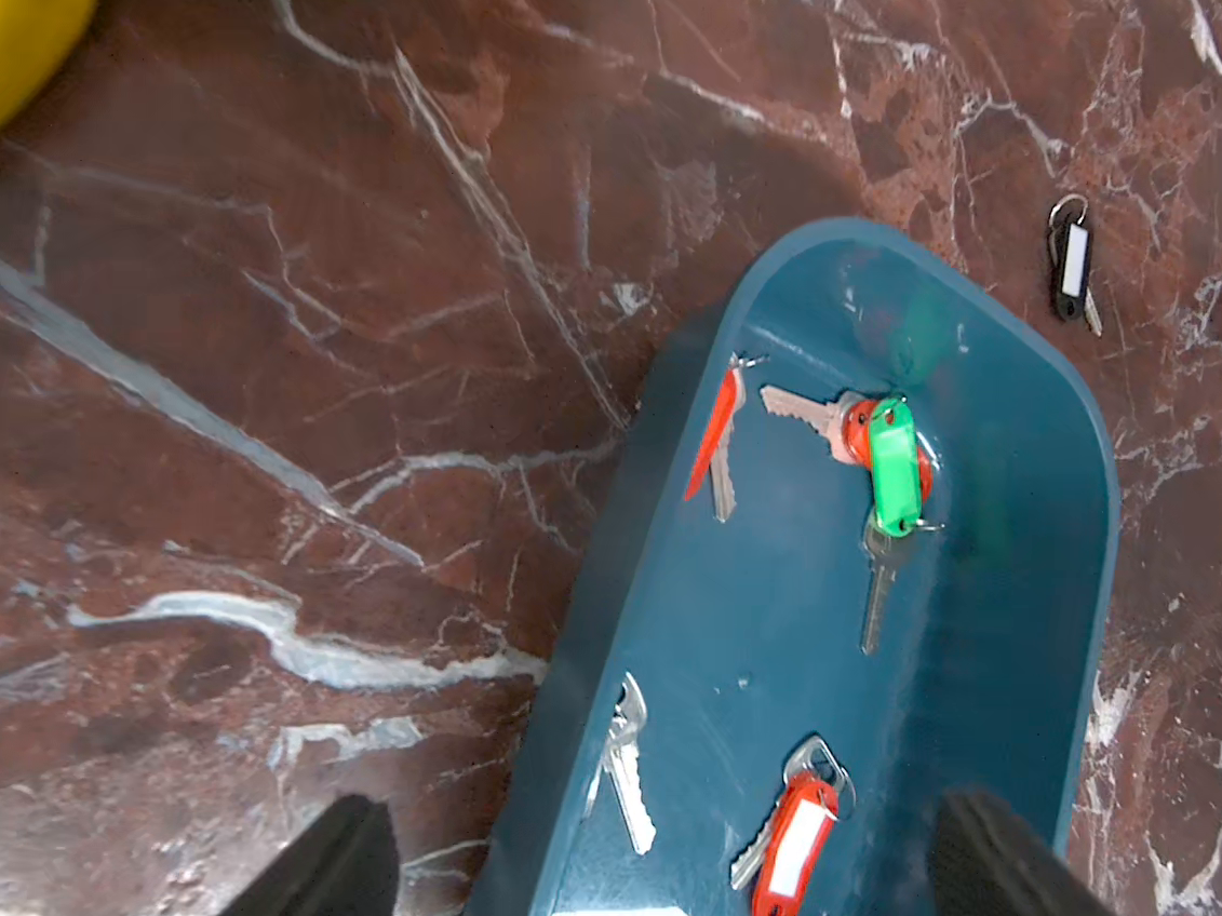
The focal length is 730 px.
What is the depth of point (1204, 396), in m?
0.393
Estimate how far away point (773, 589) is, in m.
0.251
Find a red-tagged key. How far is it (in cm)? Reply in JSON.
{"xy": [806, 817], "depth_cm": 24.7}
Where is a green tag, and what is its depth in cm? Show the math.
Pixel: (893, 434)
Opposite edges: (889, 398), (900, 536)
Apparent size = √((900 − 889)² + (536 − 398)²) = 138 px
Actual size ≈ 4.9 cm
Depth = focal length × actual size ÷ apparent size = 730 × 4.9 ÷ 138 = 25.9 cm
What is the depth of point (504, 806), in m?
0.197
